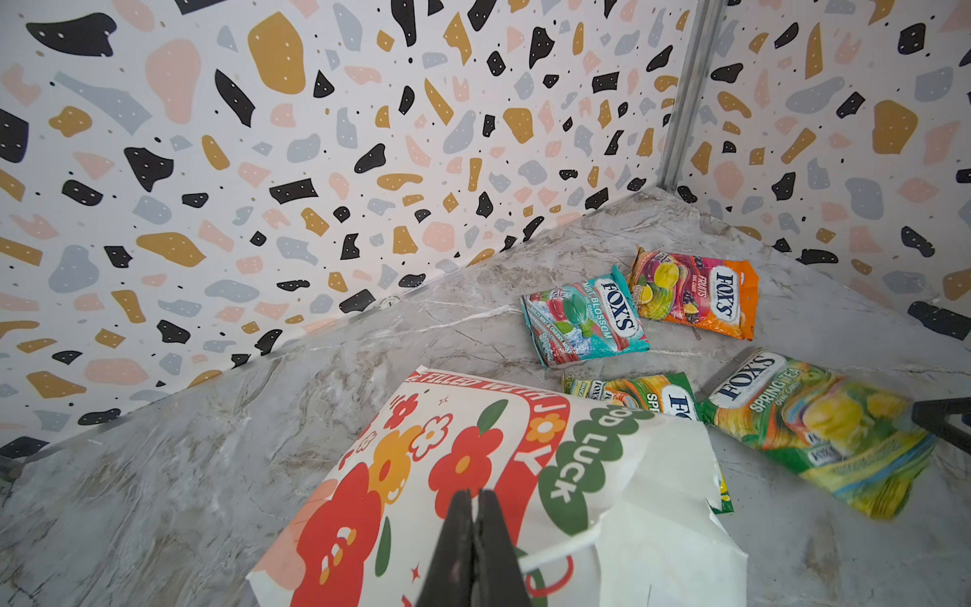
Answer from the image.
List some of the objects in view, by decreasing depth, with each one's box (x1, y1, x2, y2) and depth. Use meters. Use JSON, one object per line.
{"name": "orange purple candy bag", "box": [628, 247, 759, 340], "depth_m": 0.452}
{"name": "teal candy bag", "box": [521, 266, 650, 367], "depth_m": 0.451}

